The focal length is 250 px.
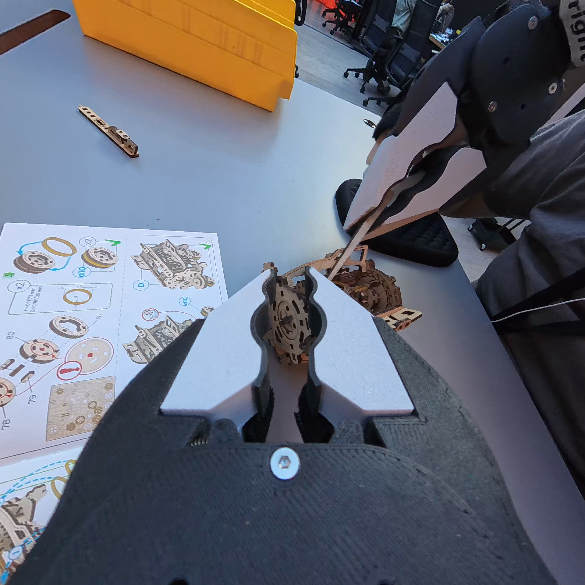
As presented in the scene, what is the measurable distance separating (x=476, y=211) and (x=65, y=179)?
49.9 centimetres

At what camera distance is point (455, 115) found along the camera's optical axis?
6.20 inches

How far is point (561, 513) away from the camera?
20.2cm

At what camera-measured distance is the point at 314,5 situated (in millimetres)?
4632

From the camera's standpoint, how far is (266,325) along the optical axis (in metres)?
0.106

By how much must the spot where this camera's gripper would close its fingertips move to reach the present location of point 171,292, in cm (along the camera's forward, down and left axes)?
(3.2, 1.4, 9.0)

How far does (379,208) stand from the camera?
17.8cm

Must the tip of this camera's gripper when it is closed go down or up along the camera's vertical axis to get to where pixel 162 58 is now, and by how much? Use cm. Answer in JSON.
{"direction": "up", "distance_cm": 31.8}

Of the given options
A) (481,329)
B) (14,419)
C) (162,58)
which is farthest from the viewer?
(162,58)

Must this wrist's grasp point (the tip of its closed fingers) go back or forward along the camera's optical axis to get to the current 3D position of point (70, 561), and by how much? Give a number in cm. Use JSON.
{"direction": "back", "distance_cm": 11.4}

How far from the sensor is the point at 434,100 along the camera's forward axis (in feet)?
0.502

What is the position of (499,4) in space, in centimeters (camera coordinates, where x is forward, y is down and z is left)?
(312.9, -367.6, -264.3)

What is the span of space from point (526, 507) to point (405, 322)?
0.193 metres

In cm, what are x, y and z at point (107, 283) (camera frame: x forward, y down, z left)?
(17.2, -0.6, 12.9)

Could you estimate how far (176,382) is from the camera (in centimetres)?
7.1

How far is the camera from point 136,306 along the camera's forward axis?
169 mm

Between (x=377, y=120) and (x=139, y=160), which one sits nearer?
(x=139, y=160)

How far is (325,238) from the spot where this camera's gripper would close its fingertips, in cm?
14.5

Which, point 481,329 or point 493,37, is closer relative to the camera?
point 493,37

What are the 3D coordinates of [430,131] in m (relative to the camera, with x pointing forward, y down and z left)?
(0.159, -0.104, -0.089)

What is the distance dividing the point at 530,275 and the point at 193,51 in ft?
1.731

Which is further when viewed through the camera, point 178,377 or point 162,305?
point 162,305

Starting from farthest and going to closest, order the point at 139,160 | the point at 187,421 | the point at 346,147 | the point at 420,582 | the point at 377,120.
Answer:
1. the point at 377,120
2. the point at 346,147
3. the point at 139,160
4. the point at 187,421
5. the point at 420,582

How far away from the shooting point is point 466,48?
146 millimetres

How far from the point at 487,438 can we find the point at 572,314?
0.524ft

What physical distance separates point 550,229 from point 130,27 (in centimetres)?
57.6

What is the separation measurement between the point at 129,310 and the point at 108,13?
1.349 feet
